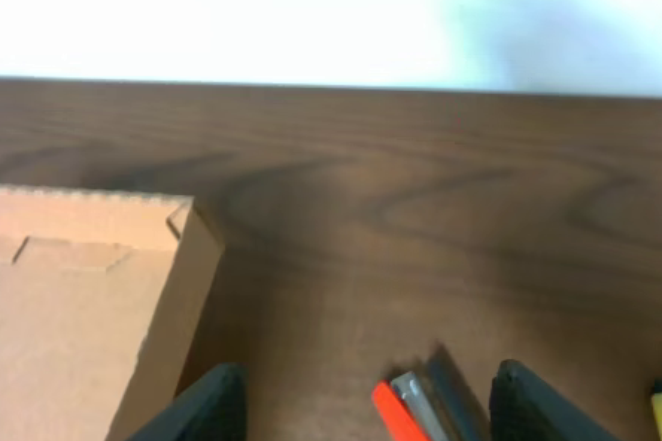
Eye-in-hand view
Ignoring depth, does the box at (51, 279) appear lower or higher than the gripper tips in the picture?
In the picture, the box at (51, 279) appears higher than the gripper tips.
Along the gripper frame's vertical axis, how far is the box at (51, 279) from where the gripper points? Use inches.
Move the gripper 2.1 inches down.
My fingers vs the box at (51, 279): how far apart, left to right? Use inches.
Just about 6.1 inches left.
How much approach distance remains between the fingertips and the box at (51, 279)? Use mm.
Estimated 130 millimeters.
